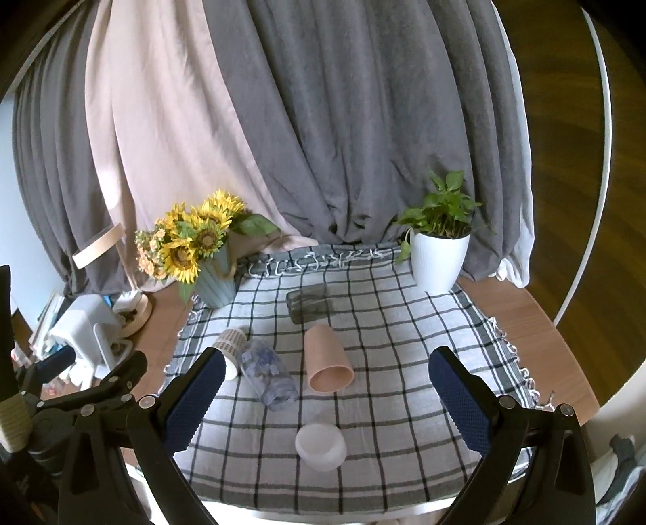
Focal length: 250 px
Measured horizontally, which is nearer the right border of the photo: the pink cup at (328, 367) or the white potted plant at (438, 232)? the white potted plant
With x increasing rightward in the image, would sorting the list [the white potted plant at (438, 232), the pink cup at (328, 367)] by ascending x leave it unchanged? no
With image rows numbered from the top starting at zero, is the row number of the small white cup at (321, 447) larger than that of the white potted plant at (438, 232)? yes
Cutting away the image from the top down, is the small white cup at (321, 447) gone before the pink cup at (328, 367)? no
